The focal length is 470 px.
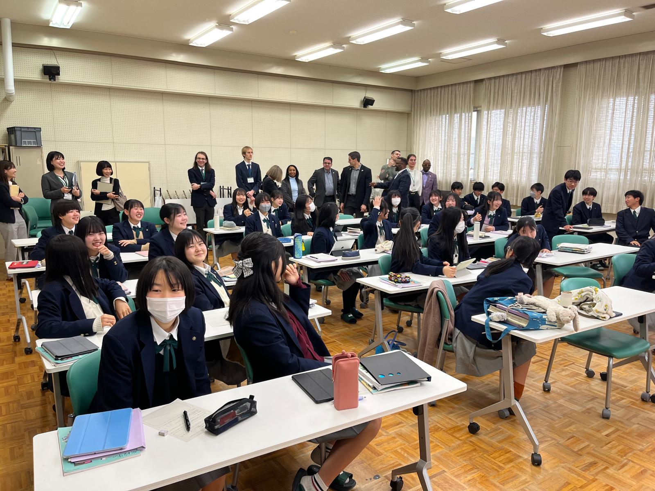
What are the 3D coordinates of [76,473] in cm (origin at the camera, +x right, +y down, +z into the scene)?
(-77, 70, 145)

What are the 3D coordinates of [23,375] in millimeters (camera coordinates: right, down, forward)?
(-2413, 1030, 3750)

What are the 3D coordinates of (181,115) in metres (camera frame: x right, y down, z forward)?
(-2.86, -2.54, 9.26)

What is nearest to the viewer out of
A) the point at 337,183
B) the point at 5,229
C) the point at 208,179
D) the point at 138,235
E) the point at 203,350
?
the point at 203,350

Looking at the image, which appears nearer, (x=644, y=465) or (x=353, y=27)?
(x=644, y=465)

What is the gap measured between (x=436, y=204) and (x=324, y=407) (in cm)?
610

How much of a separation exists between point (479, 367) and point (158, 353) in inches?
79.6

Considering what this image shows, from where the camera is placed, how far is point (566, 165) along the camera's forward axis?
30.3ft

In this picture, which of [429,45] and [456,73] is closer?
[429,45]

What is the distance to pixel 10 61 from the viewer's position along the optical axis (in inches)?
282

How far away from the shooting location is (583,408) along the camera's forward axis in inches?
131

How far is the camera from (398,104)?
1195cm

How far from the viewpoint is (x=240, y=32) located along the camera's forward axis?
7.80 metres

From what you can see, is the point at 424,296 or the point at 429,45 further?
the point at 429,45

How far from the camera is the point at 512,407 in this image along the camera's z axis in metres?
2.88

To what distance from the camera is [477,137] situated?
35.6 feet

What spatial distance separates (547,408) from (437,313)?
1038 mm

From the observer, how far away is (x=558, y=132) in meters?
9.29

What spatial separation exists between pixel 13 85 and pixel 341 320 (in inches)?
250

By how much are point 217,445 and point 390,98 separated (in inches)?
442

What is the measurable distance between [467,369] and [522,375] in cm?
41

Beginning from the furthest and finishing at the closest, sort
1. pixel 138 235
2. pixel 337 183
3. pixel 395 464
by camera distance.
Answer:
1. pixel 337 183
2. pixel 138 235
3. pixel 395 464

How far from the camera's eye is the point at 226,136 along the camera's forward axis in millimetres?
9797
